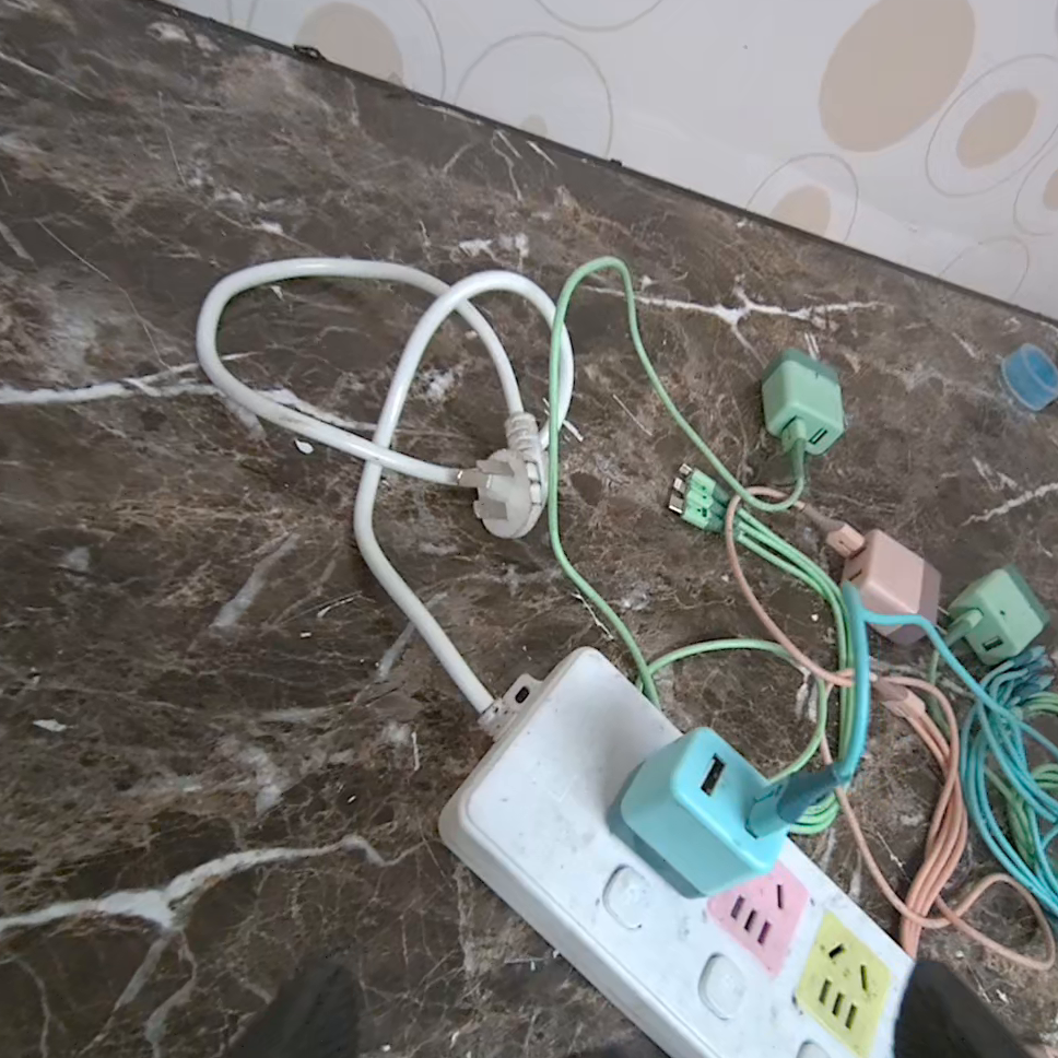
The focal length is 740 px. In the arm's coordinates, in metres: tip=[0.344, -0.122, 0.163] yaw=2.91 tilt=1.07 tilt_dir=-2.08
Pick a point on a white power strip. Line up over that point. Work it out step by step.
White power strip: at (549, 839)
Spot straight below the gripper: (372, 1039)
Error right in the picture ~ 0.039 m
Error up in the picture ~ 0.050 m
Picture right, in the arm's axes = (cos(yaw), sin(yaw)) = (cos(2.91), sin(2.91)) = (-0.973, 0.230)
Picture up, in the arm's axes = (-sin(yaw), cos(yaw)) = (-0.230, -0.973)
Move = error right * picture right + error up * picture up = 0.039 * (-0.973, 0.230) + 0.050 * (-0.230, -0.973) = (-0.049, -0.040) m
Target = tip + move = (0.344, -0.122) + (-0.049, -0.040) = (0.295, -0.162) m
Distance to move = sqrt((-0.049)**2 + (-0.040)**2) = 0.063 m
Lined up to begin with (within 0.02 m)? 0.063 >= 0.02, so no
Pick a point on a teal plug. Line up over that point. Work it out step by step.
Teal plug: at (702, 812)
Spot straight below the gripper: (372, 1039)
Error right in the picture ~ 0.067 m
Error up in the picture ~ 0.051 m
Picture right, in the arm's axes = (cos(yaw), sin(yaw)) = (cos(2.91), sin(2.91)) = (-0.973, 0.230)
Picture up, in the arm's axes = (-sin(yaw), cos(yaw)) = (-0.230, -0.973)
Move = error right * picture right + error up * picture up = 0.067 * (-0.973, 0.230) + 0.051 * (-0.230, -0.973) = (-0.077, -0.034) m
Target = tip + move = (0.344, -0.122) + (-0.077, -0.034) = (0.267, -0.156) m
Distance to move = sqrt((-0.077)**2 + (-0.034)**2) = 0.084 m
Lined up to begin with (within 0.02 m)? 0.084 >= 0.02, so no
